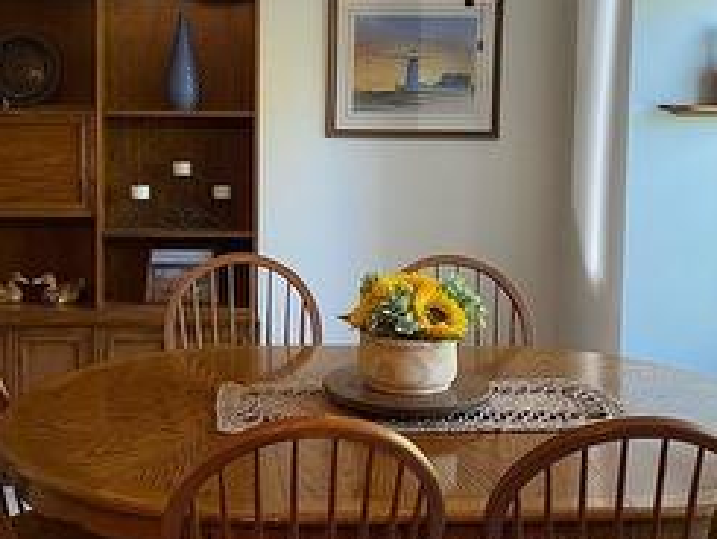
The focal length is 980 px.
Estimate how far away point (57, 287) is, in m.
3.720
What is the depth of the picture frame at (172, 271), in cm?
371.9
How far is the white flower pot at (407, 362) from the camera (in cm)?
216.8
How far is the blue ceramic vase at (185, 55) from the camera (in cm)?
368.6
